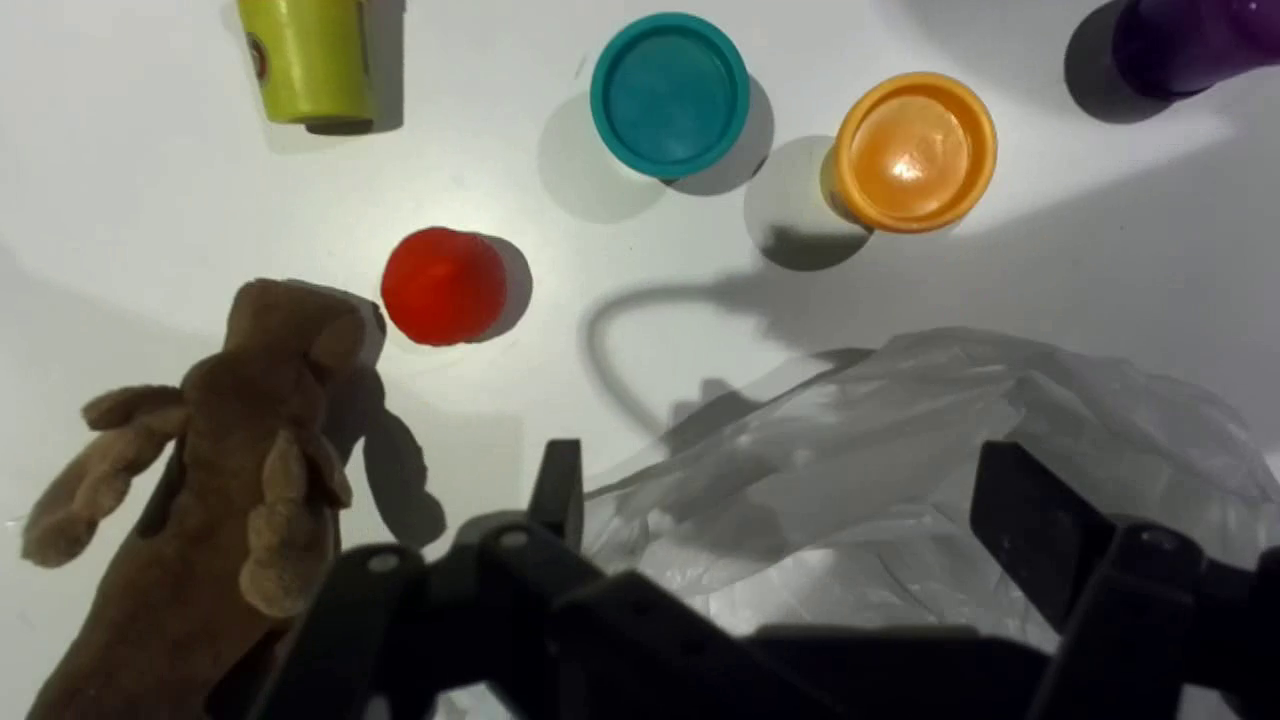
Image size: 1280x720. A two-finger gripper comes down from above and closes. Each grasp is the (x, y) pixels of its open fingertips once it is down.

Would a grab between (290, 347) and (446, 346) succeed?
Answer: No

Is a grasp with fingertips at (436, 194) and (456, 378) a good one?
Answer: Yes

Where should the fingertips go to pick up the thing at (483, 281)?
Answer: [[447, 202], [459, 369]]

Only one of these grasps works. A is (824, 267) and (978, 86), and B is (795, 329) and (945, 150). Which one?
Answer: A

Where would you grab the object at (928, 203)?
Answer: [[847, 72], [927, 259]]

